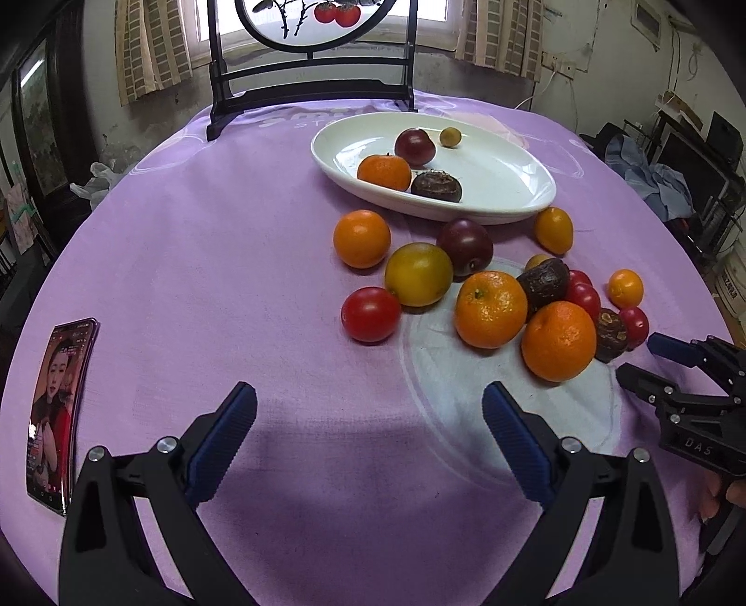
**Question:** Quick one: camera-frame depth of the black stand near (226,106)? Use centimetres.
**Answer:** Roughly 38.9 cm.

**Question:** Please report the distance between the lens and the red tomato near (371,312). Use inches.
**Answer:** Roughly 5.6 in.

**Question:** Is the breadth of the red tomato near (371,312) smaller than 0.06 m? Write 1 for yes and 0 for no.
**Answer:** 1

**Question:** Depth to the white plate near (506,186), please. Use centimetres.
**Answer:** Roughly 26.5 cm.

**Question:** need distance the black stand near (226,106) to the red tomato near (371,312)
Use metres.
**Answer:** Roughly 0.524 m.

